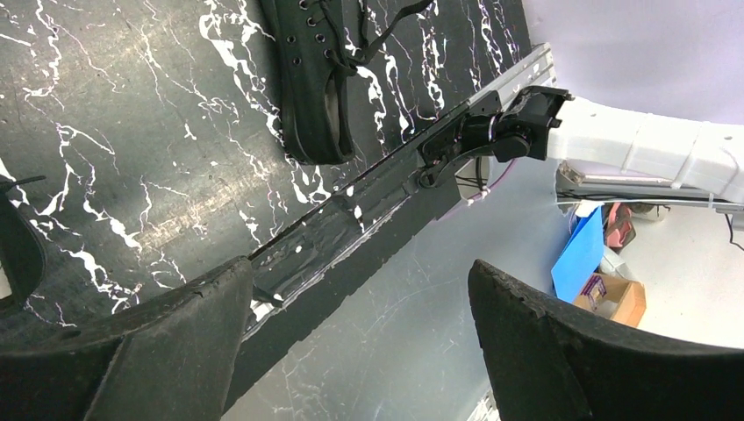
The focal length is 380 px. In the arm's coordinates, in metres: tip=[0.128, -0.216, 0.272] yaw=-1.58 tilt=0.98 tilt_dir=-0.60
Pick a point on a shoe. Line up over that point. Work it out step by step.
Shoe: pixel (305, 21)
Going straight down, the gripper lands at: (182, 207)
Gap right in the picture ≈ 0.101 m
Gap up in the picture ≈ 0.172 m
Picture right, in the arm's axes = (cos(yaw), sin(yaw)) = (cos(-1.58), sin(-1.58)) = (-0.009, -1.000)
Picture up, in the arm's axes = (-sin(yaw), cos(yaw)) = (1.000, -0.009)
Move = gap right · picture right + gap up · picture up = 0.101 · (-0.009, -1.000) + 0.172 · (1.000, -0.009) = (0.171, -0.103) m
Goal = tip + move = (0.128, -0.216) + (0.171, -0.103) = (0.299, -0.319) m
Distance to move = √(0.171² + (-0.103)²) = 0.200 m
Lined up to begin with (within 0.02 m)? 0.200 ≥ 0.02, so no
